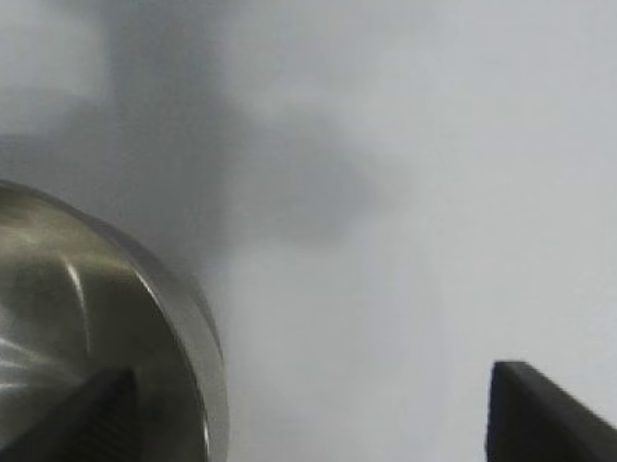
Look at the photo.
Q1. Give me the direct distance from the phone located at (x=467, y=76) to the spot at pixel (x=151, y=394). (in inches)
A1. I can't answer that: there isn't a phone in the photo.

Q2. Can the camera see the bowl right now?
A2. Yes

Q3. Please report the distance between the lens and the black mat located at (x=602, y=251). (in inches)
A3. This image doesn't seem to have a black mat in it.

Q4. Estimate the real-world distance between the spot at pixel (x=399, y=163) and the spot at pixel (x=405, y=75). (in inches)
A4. 1.6 in

